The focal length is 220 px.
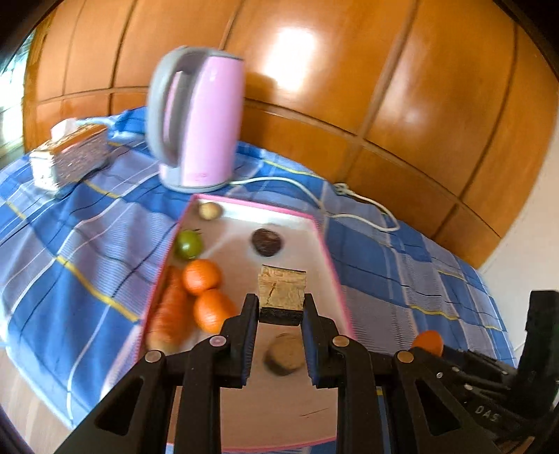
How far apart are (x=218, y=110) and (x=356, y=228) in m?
0.338

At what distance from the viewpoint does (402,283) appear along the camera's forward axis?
0.345 metres

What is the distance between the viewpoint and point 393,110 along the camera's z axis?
0.388 metres

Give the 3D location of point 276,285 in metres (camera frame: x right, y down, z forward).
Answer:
(0.000, 0.022, 0.113)

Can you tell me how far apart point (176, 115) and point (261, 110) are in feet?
0.859

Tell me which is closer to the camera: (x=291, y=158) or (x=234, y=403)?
(x=234, y=403)

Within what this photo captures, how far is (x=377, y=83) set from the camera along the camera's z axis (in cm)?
35.7

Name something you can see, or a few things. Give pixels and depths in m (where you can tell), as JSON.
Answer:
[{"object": "round brown chunk", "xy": [285, 353], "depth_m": 0.159}, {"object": "dark fruit", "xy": [266, 242], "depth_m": 0.267}, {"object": "carrot", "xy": [169, 314], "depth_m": 0.154}, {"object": "tissue box", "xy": [70, 154]}, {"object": "green fruit", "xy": [189, 243], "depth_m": 0.220}, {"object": "pink-rimmed white tray", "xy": [325, 251], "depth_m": 0.277}]

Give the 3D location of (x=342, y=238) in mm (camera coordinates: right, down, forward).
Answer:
(114, -8, 367)

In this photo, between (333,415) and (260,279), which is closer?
(260,279)

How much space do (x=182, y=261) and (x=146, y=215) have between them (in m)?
0.114

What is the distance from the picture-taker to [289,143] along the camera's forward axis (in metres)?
0.485

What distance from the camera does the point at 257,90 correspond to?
0.412 meters

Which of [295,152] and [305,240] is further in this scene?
[295,152]

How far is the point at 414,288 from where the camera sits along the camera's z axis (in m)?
0.347

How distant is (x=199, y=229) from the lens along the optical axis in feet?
0.910

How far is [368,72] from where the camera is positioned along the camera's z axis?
34.3 cm

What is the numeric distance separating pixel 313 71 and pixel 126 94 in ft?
1.797
